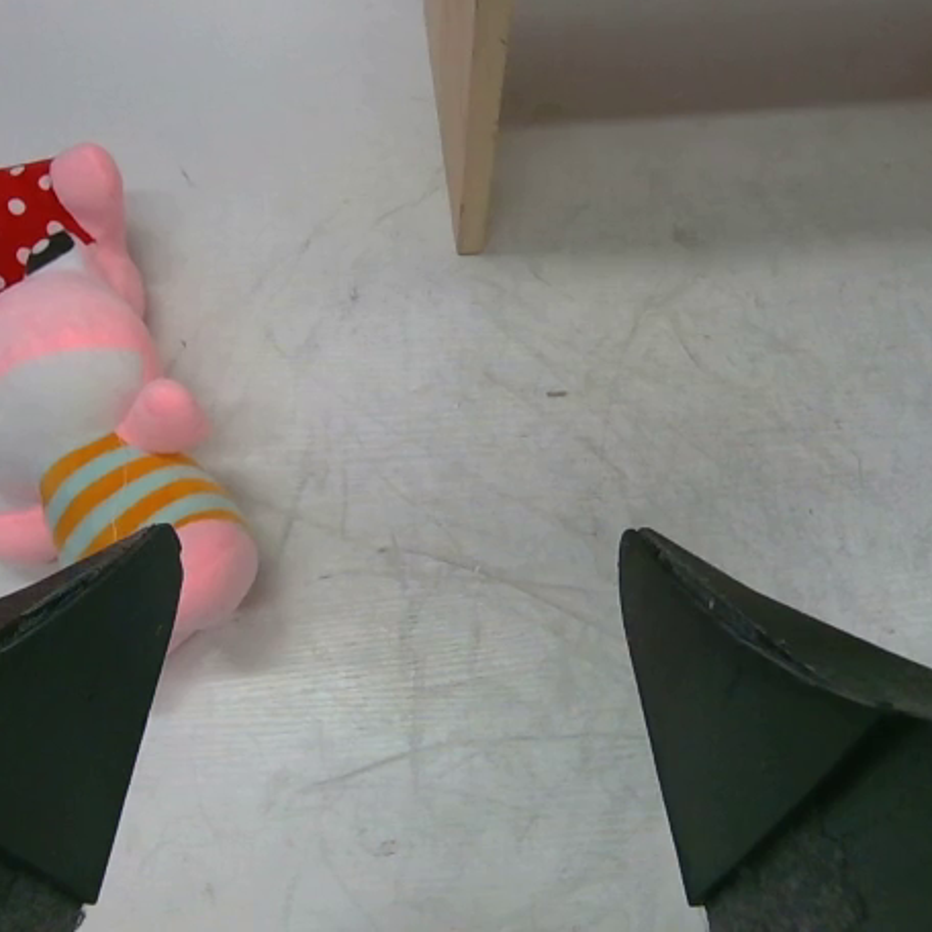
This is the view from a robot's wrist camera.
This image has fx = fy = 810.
What's the sideways direction that gets the gripper clear of the upper-centre striped doll? Return JSON. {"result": "right"}
which way do i move the gripper sideways to line up with the striped outfit? Return JSON. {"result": "left"}
